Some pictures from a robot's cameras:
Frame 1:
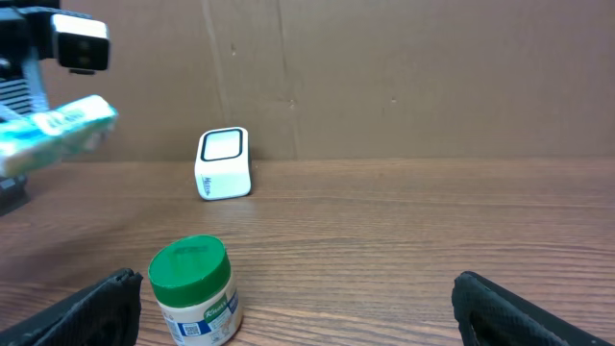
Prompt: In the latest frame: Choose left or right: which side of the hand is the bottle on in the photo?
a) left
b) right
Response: a

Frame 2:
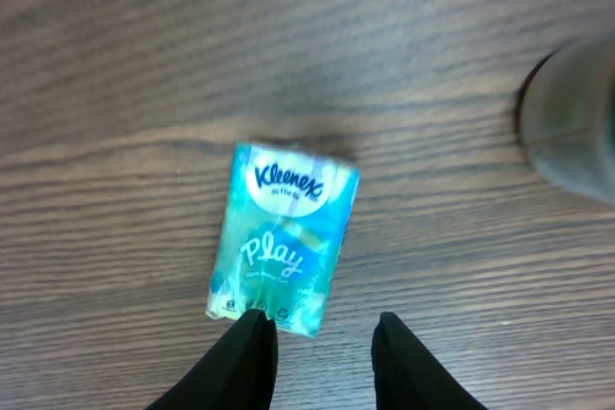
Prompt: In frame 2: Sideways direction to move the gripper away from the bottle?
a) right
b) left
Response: b

